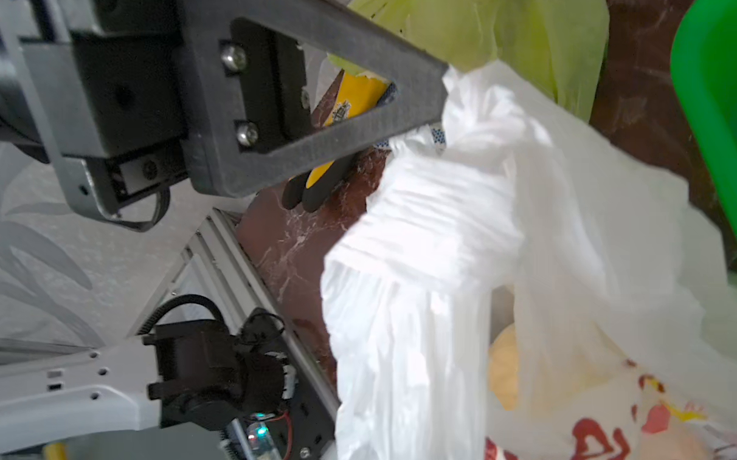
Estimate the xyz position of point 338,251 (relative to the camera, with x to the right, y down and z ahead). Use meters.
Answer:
(-0.007, 0.005, 0.104)

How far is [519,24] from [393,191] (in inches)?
11.33

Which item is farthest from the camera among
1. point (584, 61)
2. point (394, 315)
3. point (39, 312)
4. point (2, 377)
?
point (39, 312)

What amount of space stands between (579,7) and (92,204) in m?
0.327

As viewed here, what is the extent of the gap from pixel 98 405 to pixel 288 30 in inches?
13.38

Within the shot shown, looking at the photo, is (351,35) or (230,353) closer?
(351,35)

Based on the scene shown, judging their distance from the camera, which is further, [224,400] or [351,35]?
[224,400]

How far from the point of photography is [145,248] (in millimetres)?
681

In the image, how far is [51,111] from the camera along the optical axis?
0.125 metres

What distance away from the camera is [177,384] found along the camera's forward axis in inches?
14.58

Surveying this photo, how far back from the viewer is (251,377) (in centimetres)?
44.0

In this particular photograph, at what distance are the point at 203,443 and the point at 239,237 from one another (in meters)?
0.264

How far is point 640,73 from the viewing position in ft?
1.144

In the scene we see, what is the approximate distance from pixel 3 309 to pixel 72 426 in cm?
38.5

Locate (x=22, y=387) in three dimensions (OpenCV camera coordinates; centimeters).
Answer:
(-25.4, 11.1, 33.7)

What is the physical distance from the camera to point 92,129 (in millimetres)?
125

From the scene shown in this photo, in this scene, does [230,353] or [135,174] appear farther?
[230,353]

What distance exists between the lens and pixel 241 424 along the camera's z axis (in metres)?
0.475

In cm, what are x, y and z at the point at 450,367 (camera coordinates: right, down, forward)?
(1.7, 2.7, 8.3)

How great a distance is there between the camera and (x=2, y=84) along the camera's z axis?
16.2cm

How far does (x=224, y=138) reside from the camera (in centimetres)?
14.1

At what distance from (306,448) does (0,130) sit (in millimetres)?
367

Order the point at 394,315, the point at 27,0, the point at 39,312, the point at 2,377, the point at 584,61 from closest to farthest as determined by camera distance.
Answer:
1. the point at 394,315
2. the point at 27,0
3. the point at 584,61
4. the point at 2,377
5. the point at 39,312
